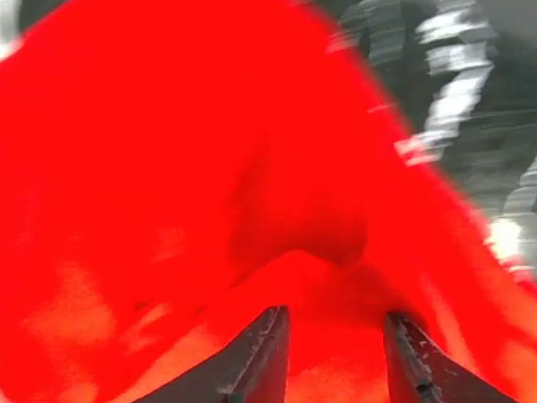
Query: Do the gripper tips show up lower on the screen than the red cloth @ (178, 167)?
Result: Yes.
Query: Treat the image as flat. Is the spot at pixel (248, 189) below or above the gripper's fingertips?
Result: The spot at pixel (248, 189) appears above the gripper's fingertips in the image.
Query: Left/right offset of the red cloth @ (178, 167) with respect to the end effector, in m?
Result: Looks like 0.044 m to the left.
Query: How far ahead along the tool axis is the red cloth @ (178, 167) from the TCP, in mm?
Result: Approx. 34 mm.
